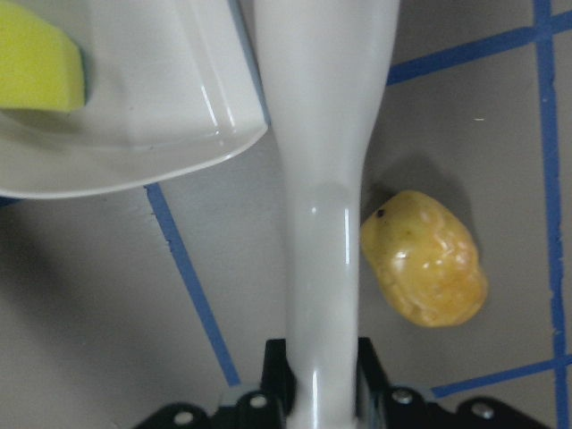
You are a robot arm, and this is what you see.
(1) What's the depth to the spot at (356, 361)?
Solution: Approximately 13.9 cm
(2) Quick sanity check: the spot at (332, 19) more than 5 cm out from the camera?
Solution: Yes
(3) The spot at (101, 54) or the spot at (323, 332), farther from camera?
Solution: The spot at (101, 54)
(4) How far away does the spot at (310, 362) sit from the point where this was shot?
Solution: Approximately 13.2 cm
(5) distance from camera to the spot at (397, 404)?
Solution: Approximately 11.0 cm
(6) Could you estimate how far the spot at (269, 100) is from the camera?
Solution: Approximately 12.6 cm
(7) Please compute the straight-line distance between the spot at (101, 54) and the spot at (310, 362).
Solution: Approximately 19.6 cm
